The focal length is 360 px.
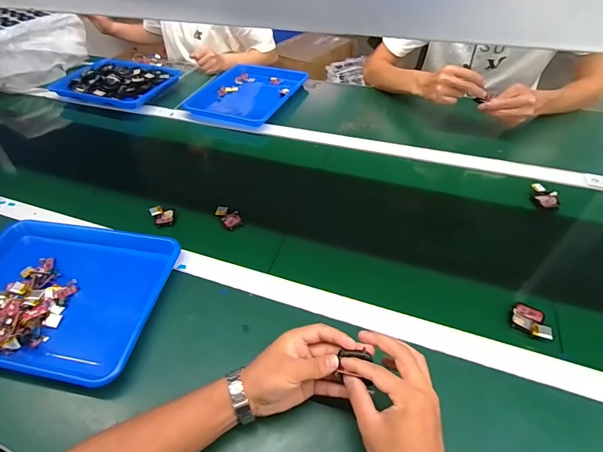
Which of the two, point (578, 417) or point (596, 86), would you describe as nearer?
point (578, 417)

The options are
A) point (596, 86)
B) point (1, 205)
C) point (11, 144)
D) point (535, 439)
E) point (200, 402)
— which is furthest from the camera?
point (11, 144)

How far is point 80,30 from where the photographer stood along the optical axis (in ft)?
3.592

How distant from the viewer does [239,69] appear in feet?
3.544

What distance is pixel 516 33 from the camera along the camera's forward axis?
301 millimetres

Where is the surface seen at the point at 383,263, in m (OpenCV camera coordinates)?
(0.136, 0.065, 0.639)

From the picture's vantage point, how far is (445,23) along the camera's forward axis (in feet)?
1.004

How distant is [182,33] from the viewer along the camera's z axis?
1.186 m

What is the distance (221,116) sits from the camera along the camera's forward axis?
0.987 meters

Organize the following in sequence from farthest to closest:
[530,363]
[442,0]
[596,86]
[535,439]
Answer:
[596,86] → [530,363] → [535,439] → [442,0]

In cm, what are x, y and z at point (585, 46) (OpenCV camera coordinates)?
(20.9, -13.4, 29.4)

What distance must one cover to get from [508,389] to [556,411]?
5.0cm

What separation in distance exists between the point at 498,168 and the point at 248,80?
69.2cm

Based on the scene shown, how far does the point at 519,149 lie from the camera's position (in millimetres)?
1007

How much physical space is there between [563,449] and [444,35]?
44.2cm

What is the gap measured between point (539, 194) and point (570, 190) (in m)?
0.165

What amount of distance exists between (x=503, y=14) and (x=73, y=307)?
0.616 meters

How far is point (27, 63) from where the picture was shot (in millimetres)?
1003

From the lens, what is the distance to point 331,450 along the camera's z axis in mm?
405

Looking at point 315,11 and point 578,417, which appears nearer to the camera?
point 315,11

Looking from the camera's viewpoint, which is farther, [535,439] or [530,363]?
[530,363]

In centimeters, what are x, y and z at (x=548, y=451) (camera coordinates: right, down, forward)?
(26.2, 24.4, 41.6)

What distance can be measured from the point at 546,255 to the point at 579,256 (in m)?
0.059
